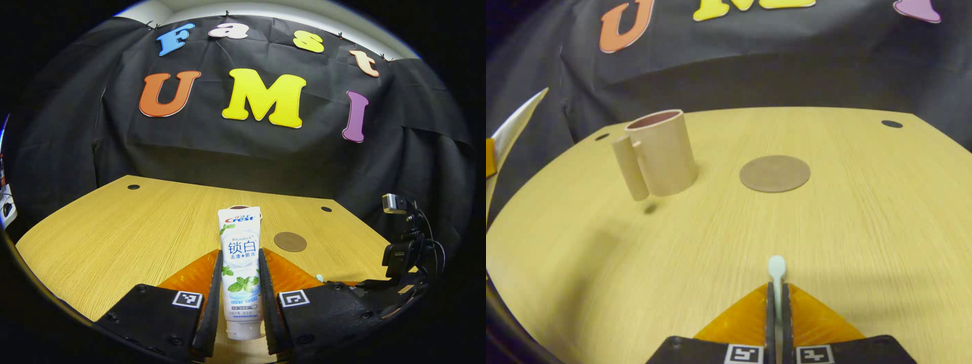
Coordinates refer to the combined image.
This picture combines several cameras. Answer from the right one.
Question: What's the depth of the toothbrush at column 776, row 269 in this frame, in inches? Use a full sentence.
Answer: The toothbrush at column 776, row 269 is at a depth of 6.1 inches.

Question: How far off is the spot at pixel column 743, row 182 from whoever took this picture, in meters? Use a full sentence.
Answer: In camera coordinates, the spot at pixel column 743, row 182 has a depth of 0.284 meters.

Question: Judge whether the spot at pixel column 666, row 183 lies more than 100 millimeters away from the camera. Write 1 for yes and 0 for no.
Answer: 1

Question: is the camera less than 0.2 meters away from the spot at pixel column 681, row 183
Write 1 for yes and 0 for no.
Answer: 0

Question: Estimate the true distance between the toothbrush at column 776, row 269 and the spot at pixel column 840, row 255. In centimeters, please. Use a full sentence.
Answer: The direct distance between the toothbrush at column 776, row 269 and the spot at pixel column 840, row 255 works out to 5.8 centimeters.

